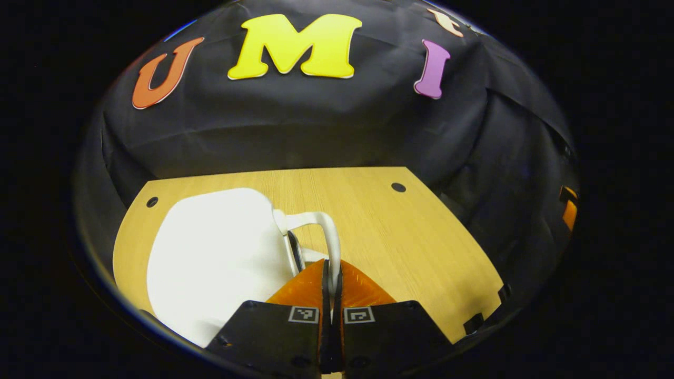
The range from the camera to point (362, 223) is thirty-eight centimetres.
A string stretched from point (445, 140) to point (362, 223) would measure fifty-two centimetres.
The distance from the camera to point (211, 146) comes out to thirty-eight centimetres.
Along the camera's viewing axis, point (329, 78) is thirty-four centimetres out.
